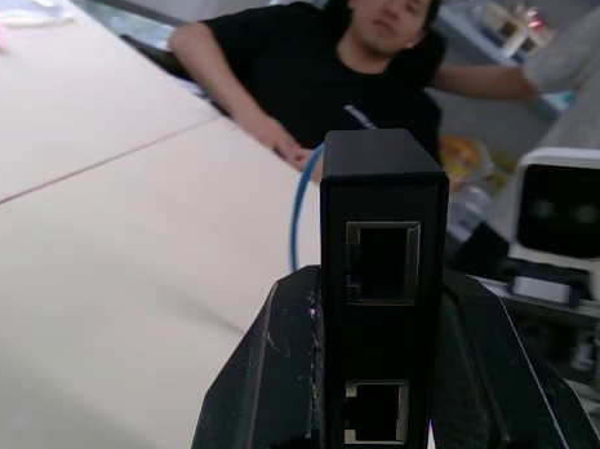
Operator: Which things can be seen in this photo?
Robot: A black device with two ports, dark gripper jaws, a blue cable, a pale tabletop, a white device with a dark front, and people in the background.
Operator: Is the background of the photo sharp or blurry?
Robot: Somewhat blurry
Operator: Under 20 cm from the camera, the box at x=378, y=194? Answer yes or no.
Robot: yes
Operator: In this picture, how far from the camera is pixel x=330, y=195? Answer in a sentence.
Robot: From where the picture was taken, pixel x=330, y=195 is about 8.1 cm away.
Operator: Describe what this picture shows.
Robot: A dark gripper holds a black box-shaped device with two square ports beside a pale table, while a person in a black T-shirt leans back in the background.
